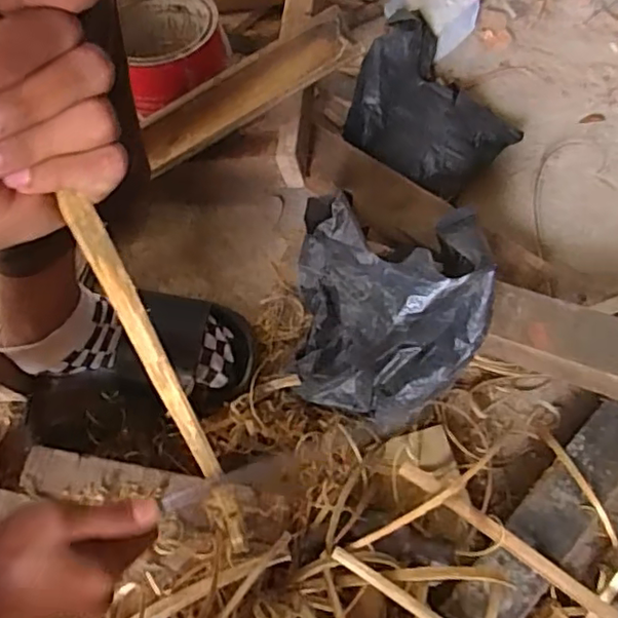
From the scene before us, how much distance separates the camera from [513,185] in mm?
771

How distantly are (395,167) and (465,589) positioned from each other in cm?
47.0

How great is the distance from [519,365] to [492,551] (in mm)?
190

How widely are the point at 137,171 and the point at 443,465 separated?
40.1cm

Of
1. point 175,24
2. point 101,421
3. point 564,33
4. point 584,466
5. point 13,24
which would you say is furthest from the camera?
point 564,33

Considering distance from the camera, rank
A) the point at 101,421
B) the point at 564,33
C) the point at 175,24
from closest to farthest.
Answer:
the point at 101,421 < the point at 175,24 < the point at 564,33

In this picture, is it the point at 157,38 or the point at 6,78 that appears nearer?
the point at 6,78

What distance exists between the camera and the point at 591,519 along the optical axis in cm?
55.3

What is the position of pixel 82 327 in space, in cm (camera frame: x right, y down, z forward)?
(-22.0, 1.4, 60.1)

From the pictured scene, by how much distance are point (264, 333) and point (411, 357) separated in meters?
0.191

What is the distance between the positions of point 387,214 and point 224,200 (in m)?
0.218

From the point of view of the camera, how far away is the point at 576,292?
27.43 inches

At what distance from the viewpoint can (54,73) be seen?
8.17 inches

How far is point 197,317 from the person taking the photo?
675 millimetres

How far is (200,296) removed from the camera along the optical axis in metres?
0.738

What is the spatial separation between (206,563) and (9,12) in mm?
453

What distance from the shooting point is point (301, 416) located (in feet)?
2.082

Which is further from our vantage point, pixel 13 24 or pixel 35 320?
pixel 35 320

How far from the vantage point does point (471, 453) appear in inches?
25.02

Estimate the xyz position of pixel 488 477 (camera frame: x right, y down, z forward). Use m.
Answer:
(0.174, 0.159, 0.623)

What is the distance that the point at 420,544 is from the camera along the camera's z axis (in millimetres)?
557

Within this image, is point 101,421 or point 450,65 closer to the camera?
point 101,421

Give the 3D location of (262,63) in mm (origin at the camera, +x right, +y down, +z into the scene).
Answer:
(-54, -286, 680)
